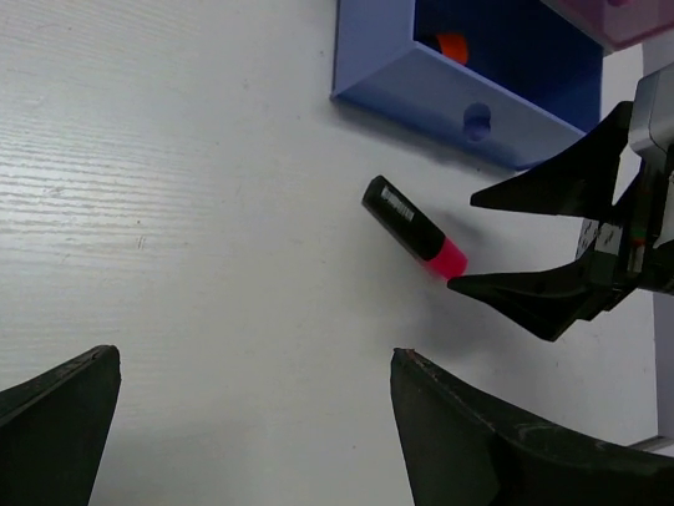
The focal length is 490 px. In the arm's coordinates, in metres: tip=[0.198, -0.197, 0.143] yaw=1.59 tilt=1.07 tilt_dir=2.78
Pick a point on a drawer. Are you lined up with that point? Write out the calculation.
Drawer: at (521, 100)
Going straight down, the gripper lands at: (120, 349)
Offset right in the image ~ 0.238 m
Offset up in the image ~ 0.166 m
Image right, in the arm's axes = (cos(yaw), sin(yaw)) = (cos(1.59), sin(1.59)) = (-0.019, 1.000)
Image up, in the arm's axes = (-sin(yaw), cos(yaw)) = (-1.000, -0.019)
Move = offset right * image right + offset up * image up = 0.238 * (-0.019, 1.000) + 0.166 * (-1.000, -0.019) = (-0.171, 0.235) m
New position = tip + move = (0.198, -0.197) + (-0.171, 0.235) = (0.027, 0.038) m
Length of the move = sqrt((-0.171)**2 + 0.235**2) = 0.291 m
Lined up (within 0.02 m)? 0.291 >= 0.02, so no
